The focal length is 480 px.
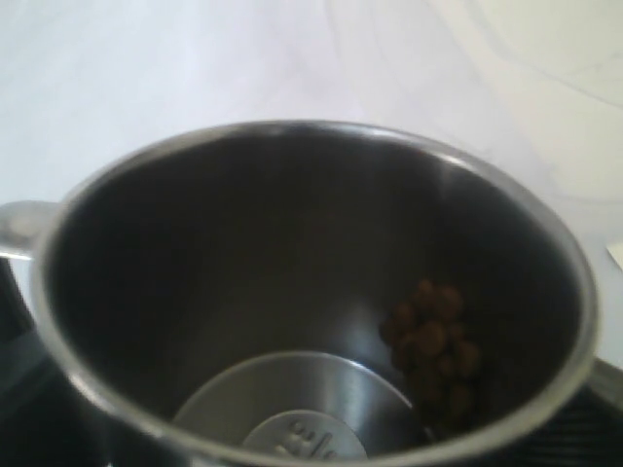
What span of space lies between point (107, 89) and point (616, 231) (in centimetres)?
36.2

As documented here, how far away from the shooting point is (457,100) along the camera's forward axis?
1.120 ft

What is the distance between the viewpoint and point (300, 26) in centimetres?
31.9

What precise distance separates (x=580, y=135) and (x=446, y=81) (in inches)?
3.72

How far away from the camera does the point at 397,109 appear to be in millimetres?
331

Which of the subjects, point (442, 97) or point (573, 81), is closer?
point (573, 81)

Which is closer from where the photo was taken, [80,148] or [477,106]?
[80,148]

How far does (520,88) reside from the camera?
1.087 feet

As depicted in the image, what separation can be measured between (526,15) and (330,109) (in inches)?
5.08

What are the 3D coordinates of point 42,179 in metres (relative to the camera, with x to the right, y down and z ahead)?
(-0.154, -0.018, 0.279)

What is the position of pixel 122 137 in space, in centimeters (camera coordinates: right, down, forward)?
(-11.3, -4.4, 29.0)

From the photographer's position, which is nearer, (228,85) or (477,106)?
(228,85)

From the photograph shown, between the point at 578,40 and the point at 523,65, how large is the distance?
0.151 feet

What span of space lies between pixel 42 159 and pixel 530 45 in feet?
0.988

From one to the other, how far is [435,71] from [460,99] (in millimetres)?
27

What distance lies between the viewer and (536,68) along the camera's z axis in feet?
1.015

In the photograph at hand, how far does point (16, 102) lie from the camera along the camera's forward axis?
27.7 centimetres

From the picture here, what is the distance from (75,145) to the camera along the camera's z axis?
284mm

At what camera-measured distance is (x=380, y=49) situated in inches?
12.97

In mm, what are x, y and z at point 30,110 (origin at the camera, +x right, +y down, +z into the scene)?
(-160, -58, 279)

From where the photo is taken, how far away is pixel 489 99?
348mm
